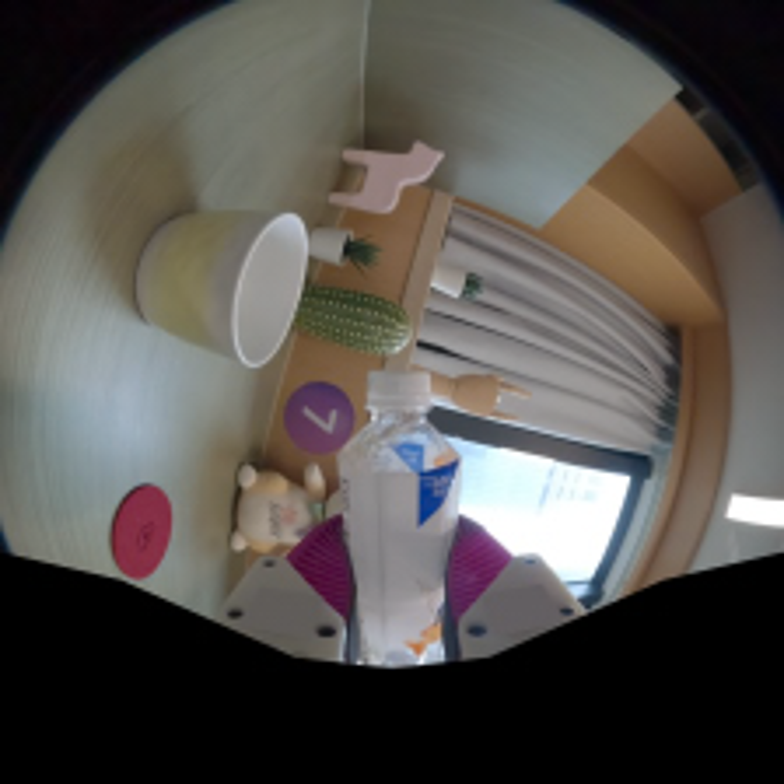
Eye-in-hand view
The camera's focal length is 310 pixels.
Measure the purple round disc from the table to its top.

11.7 cm

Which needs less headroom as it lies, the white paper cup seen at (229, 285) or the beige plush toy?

The white paper cup

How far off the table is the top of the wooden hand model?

41.5 cm

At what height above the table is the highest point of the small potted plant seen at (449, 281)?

28.9 cm

